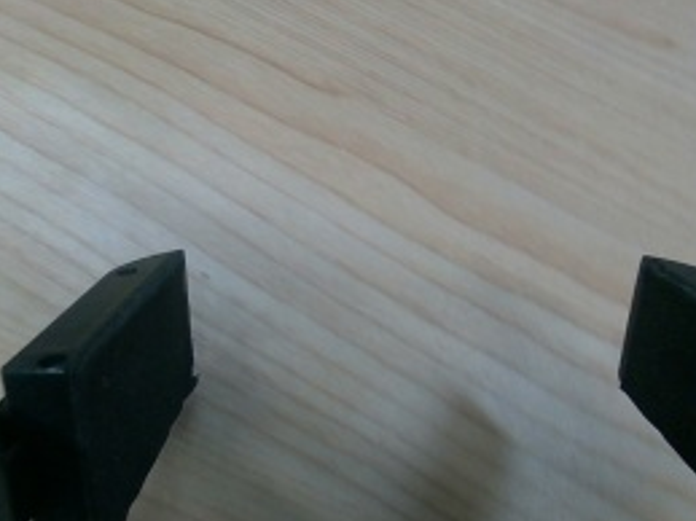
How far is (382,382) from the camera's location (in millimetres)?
116

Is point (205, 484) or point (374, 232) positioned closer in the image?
point (205, 484)

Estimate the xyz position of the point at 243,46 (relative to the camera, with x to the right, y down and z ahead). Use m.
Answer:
(-0.027, -0.054, 0.148)

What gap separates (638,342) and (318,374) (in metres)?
0.057

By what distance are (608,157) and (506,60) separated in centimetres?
4.1

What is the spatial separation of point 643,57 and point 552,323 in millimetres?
111

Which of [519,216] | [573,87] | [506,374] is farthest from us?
[573,87]

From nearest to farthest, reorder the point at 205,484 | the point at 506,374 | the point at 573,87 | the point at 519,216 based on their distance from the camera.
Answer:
the point at 205,484 < the point at 506,374 < the point at 519,216 < the point at 573,87

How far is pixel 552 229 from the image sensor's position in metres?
0.145

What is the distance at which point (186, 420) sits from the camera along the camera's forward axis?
10.3 centimetres

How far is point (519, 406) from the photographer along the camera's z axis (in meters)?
0.120

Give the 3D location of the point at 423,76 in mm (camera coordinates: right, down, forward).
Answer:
(21, -50, 160)

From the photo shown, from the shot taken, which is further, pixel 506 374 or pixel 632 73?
pixel 632 73

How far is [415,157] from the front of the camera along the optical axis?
145mm

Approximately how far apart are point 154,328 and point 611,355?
0.102 metres

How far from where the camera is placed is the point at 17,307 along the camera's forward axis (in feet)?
0.344

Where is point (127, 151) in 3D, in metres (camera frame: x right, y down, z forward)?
(-0.047, -0.023, 0.126)

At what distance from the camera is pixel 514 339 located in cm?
12.8

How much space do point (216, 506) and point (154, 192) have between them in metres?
0.064

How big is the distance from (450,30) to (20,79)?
114 mm

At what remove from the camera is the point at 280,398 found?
10.9 centimetres

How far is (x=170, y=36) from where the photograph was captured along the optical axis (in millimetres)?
144
